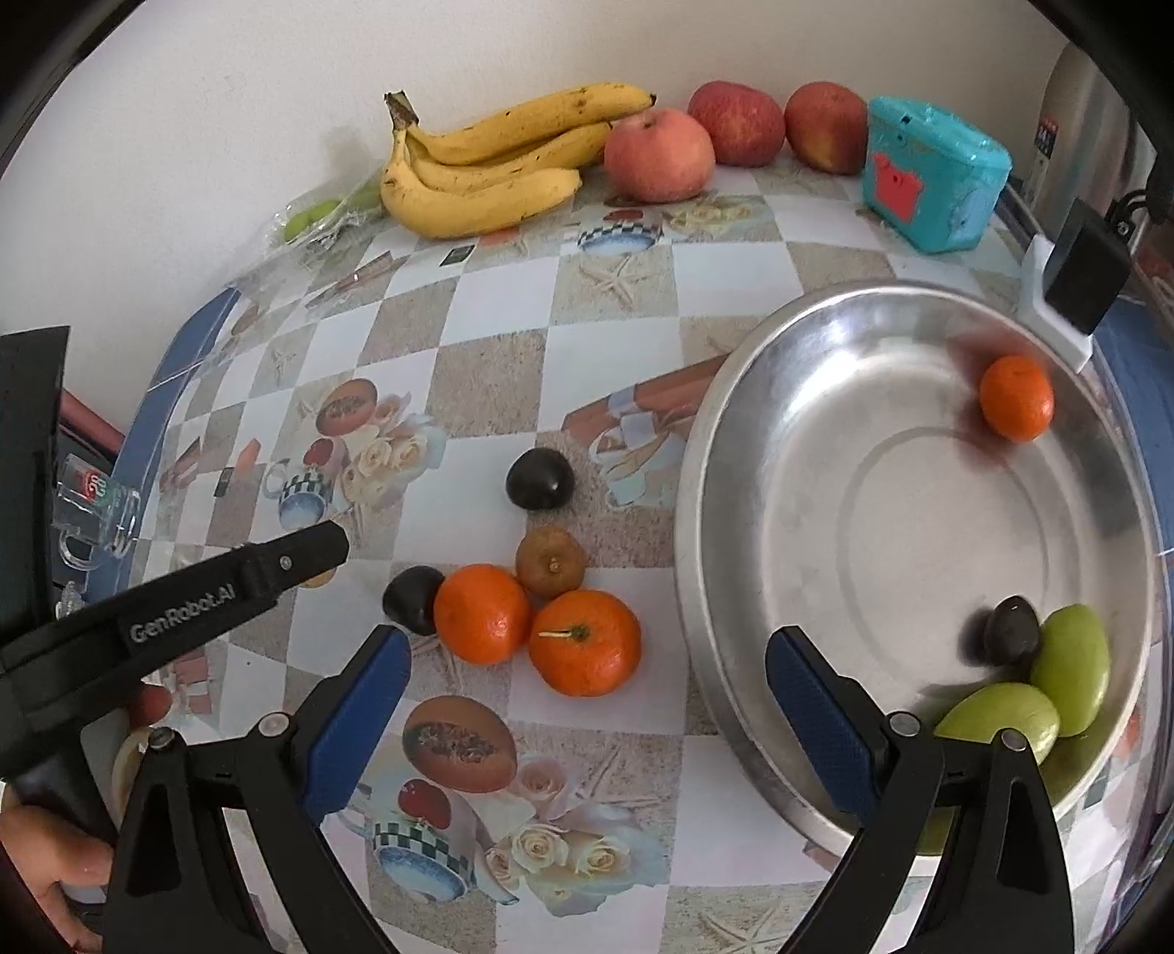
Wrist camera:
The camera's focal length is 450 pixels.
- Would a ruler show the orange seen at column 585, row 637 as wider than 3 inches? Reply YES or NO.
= NO
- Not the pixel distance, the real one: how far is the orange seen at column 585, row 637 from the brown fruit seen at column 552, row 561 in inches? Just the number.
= 1.2
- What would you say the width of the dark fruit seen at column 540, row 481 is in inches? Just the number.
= 1.0
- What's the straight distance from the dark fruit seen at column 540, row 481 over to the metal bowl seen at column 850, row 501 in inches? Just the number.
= 4.8
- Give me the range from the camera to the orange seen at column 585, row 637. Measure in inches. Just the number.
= 5.3
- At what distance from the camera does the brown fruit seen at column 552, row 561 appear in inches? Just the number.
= 6.0
